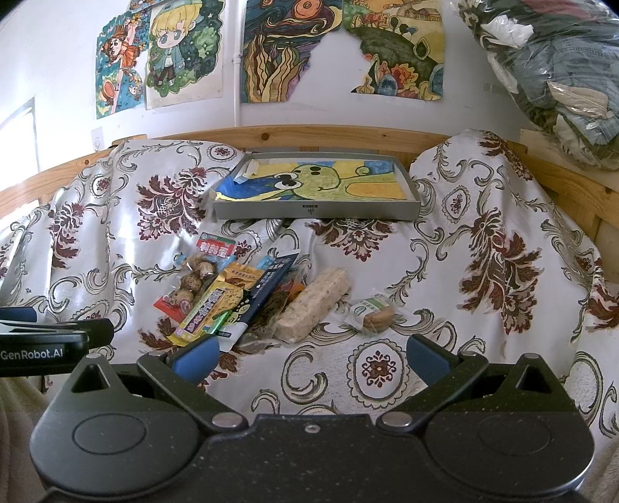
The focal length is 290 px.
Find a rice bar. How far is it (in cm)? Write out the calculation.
Location: (313, 306)
Edge pixels: (299, 293), (324, 318)
Apparent span = sqrt((324 - 299)^2 + (318 - 293)^2) = 35 px
Real span: about 4.2 cm
Depth = focal length * real span / apparent span = 290 * 4.2 / 35 = 34.8 cm
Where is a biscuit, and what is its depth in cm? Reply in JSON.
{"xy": [375, 317], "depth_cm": 30.7}
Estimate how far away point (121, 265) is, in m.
0.35
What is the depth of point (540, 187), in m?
0.38
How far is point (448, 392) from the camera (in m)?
0.07
